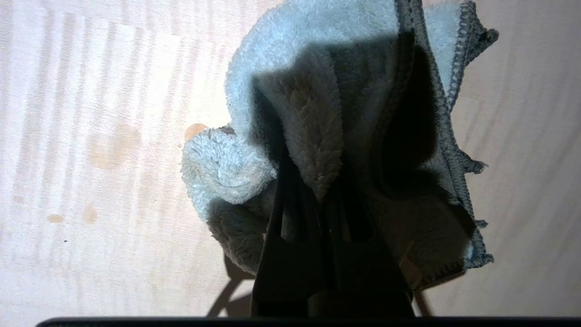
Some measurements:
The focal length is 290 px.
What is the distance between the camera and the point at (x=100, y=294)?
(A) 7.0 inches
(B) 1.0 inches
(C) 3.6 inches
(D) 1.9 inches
(A) 7.0 inches
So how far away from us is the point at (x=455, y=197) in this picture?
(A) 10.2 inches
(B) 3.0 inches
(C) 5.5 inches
(C) 5.5 inches
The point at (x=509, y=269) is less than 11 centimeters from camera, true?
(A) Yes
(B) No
(B) No
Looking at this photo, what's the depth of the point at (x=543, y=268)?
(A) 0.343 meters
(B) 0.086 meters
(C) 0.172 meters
(C) 0.172 meters
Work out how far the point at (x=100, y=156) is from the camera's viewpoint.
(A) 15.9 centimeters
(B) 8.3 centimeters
(A) 15.9 centimeters
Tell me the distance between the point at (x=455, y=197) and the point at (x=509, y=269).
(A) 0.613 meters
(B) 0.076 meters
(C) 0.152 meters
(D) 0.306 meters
(B) 0.076 meters
